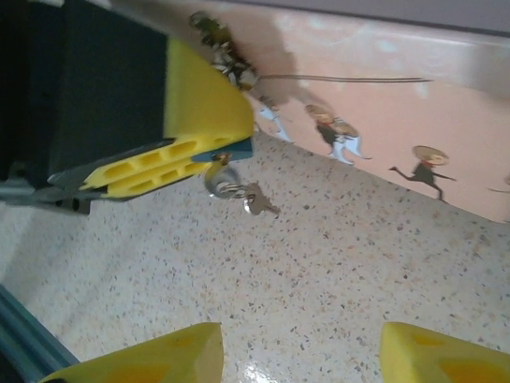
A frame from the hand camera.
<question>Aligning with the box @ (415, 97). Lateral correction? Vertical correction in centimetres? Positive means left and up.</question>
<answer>(-3.4, 5.3)</answer>
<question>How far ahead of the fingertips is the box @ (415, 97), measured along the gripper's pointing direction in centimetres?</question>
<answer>4.3</answer>
